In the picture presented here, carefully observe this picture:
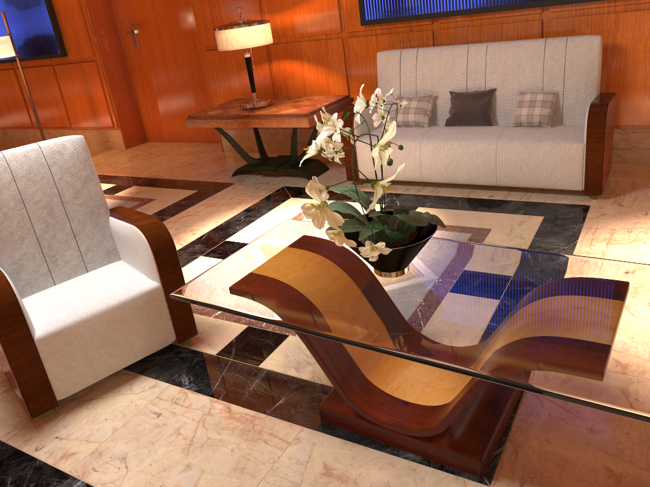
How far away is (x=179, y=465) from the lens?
190 cm

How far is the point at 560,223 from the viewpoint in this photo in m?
3.27

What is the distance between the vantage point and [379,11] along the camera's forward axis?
444 cm

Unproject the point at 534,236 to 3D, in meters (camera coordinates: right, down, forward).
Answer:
(1.17, 0.09, 3.15)

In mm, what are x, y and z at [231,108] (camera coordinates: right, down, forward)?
(-809, -976, 4857)

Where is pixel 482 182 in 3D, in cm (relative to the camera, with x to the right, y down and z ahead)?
(107, -26, 383)

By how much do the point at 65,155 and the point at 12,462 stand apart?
4.11 ft

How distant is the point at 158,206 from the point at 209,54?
1805mm

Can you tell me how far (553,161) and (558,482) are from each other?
2324 mm

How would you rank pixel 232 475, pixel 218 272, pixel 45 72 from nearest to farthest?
pixel 232 475 → pixel 218 272 → pixel 45 72

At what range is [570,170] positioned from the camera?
350cm

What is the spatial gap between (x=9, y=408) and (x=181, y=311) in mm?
780

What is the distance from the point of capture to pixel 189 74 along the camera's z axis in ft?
20.4

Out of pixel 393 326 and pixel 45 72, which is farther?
pixel 45 72

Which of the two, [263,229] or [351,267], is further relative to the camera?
[263,229]

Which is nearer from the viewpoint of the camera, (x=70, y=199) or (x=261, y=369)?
(x=261, y=369)

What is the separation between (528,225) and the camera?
10.8ft

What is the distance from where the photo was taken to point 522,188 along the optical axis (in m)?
3.86

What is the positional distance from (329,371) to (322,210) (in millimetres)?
637

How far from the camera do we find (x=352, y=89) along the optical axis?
4901 millimetres

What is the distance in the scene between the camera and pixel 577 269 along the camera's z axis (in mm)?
1790

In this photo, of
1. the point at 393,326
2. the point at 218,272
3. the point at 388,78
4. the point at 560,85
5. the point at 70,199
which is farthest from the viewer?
the point at 388,78

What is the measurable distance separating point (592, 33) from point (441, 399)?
305 centimetres
